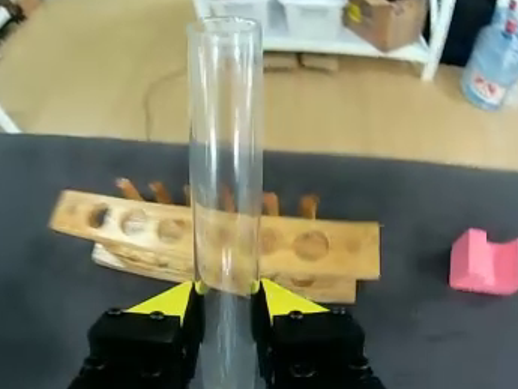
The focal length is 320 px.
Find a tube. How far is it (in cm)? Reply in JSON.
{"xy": [225, 96], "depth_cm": 9.1}
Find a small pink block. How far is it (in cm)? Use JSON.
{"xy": [487, 268], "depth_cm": 19.8}
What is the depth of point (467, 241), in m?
0.216
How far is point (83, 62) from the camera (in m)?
1.953
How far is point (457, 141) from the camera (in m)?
1.182
